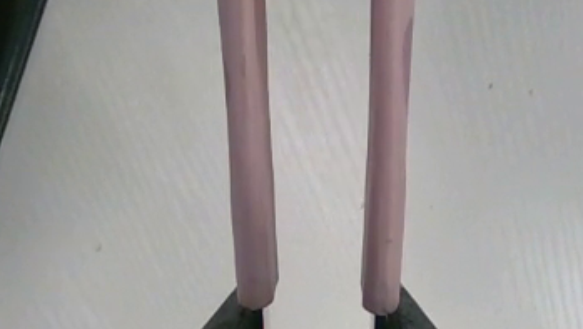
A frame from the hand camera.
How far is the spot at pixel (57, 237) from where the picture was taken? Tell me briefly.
It's 24.9 centimetres away.
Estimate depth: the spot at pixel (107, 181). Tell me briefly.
It's about 24.9 centimetres away.
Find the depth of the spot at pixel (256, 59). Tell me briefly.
I'd estimate 10.0 centimetres.
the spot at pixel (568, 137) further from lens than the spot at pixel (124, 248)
Yes.
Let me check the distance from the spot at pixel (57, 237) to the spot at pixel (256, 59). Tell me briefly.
Around 17.2 centimetres, point to point.
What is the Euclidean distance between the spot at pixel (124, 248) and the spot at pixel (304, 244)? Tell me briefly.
I get 6.9 centimetres.
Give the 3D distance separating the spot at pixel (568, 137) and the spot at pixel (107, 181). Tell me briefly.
It comes to 19.5 centimetres.
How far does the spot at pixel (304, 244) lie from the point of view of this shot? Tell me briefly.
The depth is 28.2 centimetres.
